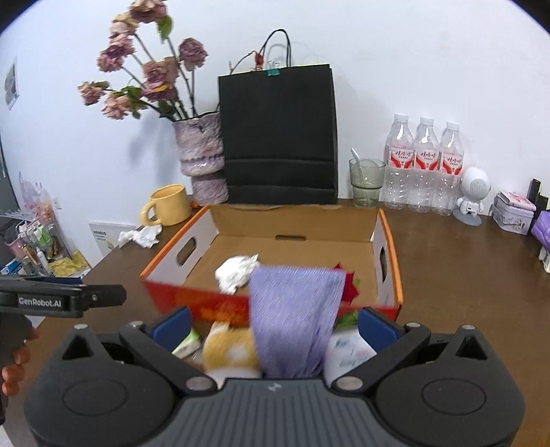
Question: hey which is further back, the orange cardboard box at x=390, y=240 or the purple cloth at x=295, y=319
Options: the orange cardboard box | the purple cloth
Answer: the orange cardboard box

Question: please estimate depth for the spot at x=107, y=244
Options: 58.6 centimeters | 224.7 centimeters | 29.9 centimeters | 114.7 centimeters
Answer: 114.7 centimeters

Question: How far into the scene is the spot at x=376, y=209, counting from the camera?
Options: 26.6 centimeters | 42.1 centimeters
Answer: 42.1 centimeters

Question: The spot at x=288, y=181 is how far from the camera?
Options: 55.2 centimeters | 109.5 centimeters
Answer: 55.2 centimeters

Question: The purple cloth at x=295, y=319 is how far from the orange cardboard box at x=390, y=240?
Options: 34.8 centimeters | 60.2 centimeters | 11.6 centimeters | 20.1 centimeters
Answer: 20.1 centimeters

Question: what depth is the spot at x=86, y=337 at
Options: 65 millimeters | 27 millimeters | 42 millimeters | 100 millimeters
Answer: 65 millimeters

